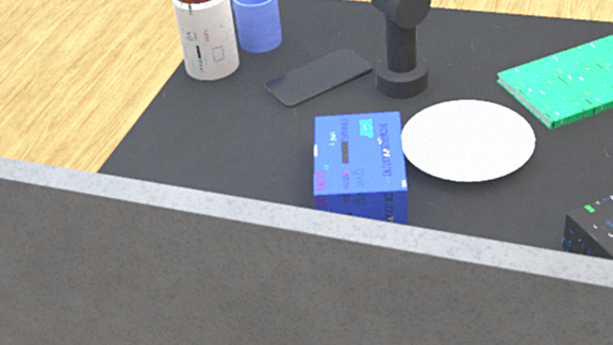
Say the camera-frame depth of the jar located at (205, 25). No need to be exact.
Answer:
131 centimetres from the camera.
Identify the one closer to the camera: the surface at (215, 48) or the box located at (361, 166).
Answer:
That's the box located at (361, 166).
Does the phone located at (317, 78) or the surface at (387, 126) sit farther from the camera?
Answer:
The phone located at (317, 78) is deeper.
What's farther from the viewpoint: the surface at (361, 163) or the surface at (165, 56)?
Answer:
The surface at (165, 56), by depth.
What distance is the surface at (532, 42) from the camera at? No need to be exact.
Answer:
It's roughly 138 centimetres from the lens.
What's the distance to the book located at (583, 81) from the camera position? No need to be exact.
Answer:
127 centimetres, roughly.
